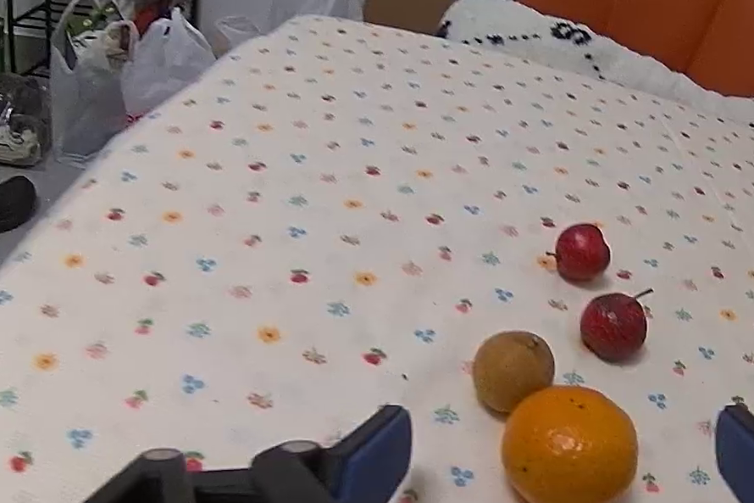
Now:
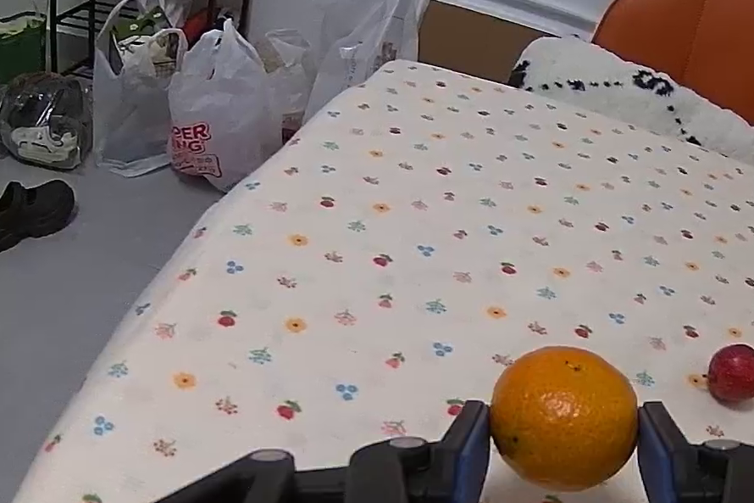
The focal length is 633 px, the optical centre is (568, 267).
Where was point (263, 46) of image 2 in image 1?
[213, 33]
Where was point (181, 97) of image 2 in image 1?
[134, 86]
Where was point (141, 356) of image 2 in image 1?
[43, 246]
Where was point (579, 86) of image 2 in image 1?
[497, 41]
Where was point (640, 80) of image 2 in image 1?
[558, 31]
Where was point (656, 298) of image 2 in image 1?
[518, 195]
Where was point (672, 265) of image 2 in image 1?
[541, 170]
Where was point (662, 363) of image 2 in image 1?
[513, 247]
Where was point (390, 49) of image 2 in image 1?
hidden
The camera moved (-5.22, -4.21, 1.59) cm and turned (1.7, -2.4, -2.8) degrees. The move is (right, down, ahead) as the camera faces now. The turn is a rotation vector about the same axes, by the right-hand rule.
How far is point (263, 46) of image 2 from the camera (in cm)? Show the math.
Same point in image 1: (213, 33)
Lens distortion: too large to triangulate
Estimated depth ~ 141.2 cm
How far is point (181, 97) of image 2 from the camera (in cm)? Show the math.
Same point in image 1: (134, 86)
Lens distortion: too large to triangulate
Estimated depth ~ 113.2 cm
